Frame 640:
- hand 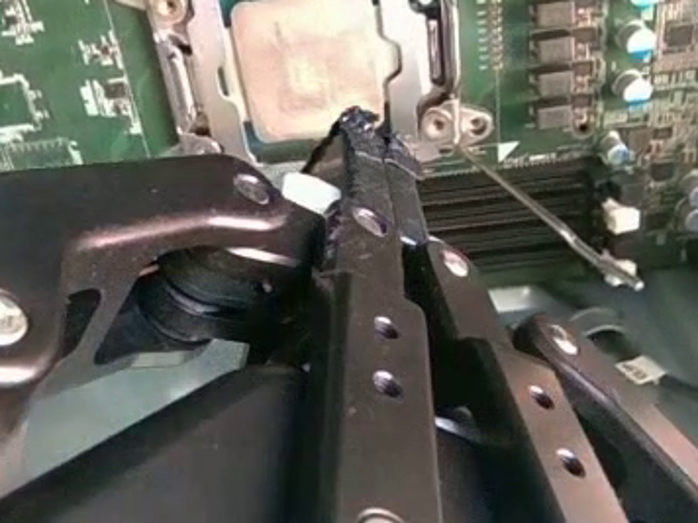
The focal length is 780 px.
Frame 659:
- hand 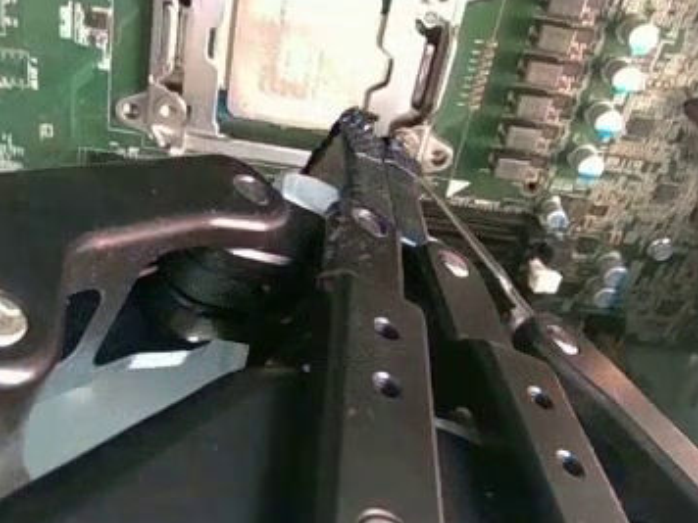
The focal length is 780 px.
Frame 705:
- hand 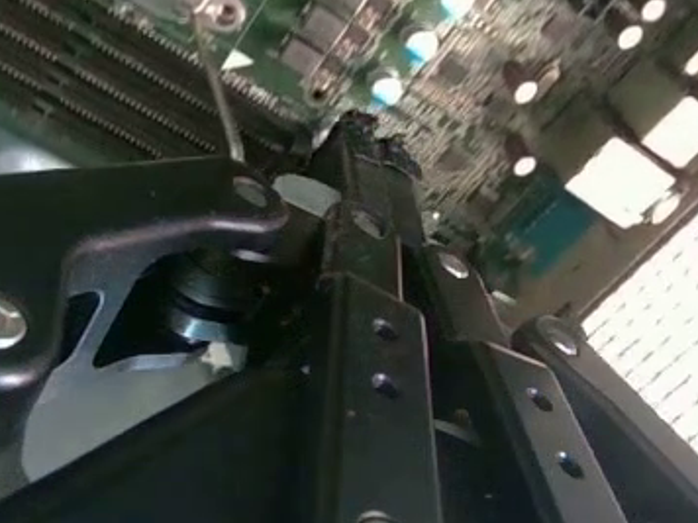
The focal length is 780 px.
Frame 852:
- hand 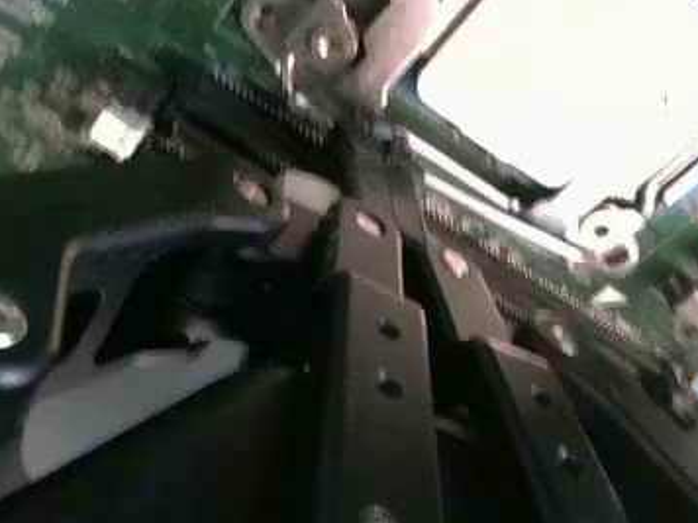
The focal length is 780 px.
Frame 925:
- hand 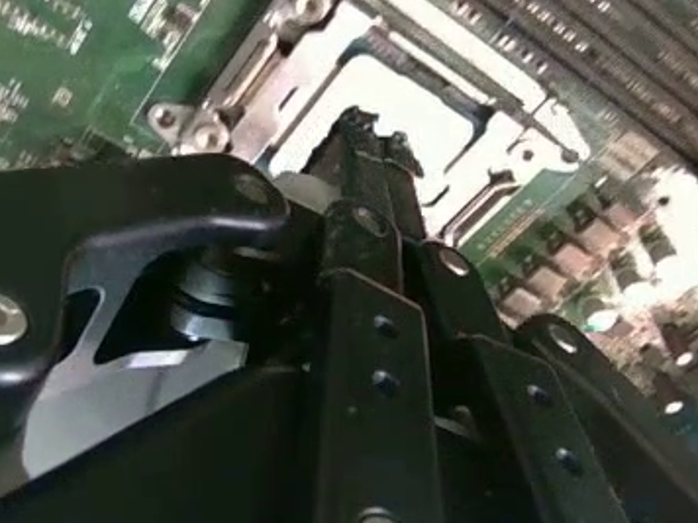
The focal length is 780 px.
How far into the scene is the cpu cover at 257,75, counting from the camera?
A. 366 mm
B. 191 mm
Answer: B
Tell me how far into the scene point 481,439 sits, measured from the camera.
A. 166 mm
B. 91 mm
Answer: B
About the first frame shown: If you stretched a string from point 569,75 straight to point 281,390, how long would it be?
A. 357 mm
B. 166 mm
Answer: B
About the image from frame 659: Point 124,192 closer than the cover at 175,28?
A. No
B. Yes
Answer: B
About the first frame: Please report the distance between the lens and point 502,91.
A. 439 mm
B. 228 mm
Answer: B
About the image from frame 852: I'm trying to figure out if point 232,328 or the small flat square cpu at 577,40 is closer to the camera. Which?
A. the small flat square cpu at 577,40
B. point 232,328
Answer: B
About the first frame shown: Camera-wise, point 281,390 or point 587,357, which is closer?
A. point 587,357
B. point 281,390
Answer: B
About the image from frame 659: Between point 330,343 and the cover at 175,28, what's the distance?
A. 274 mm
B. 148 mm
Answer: B
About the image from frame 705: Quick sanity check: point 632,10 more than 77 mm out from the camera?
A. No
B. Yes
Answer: B
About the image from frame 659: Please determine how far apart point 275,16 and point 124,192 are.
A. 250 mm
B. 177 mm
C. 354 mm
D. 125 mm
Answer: D
